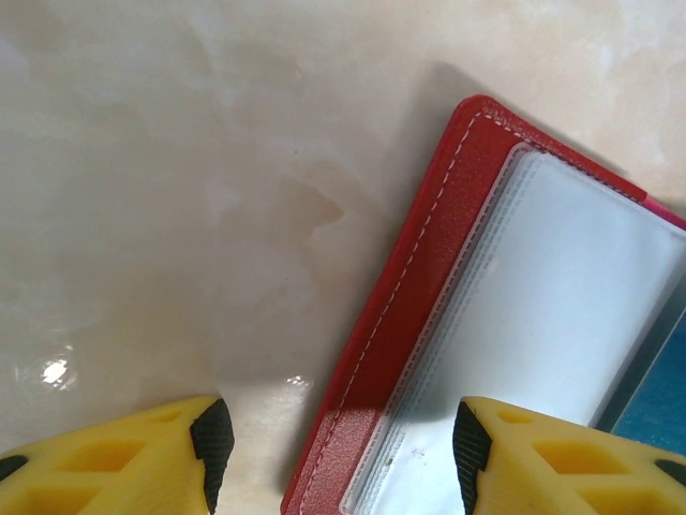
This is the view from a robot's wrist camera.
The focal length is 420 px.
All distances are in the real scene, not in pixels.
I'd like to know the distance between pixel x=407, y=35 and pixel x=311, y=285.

~5.3 centimeters

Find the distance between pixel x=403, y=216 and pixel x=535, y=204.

~3.1 centimeters

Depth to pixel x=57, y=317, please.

~7.8 centimeters

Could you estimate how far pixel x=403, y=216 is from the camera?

~9.2 centimeters

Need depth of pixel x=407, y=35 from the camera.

~8.1 centimeters

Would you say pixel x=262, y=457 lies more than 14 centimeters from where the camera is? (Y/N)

N

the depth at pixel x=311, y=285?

~9.0 centimeters

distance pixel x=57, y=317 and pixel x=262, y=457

~5.4 centimeters

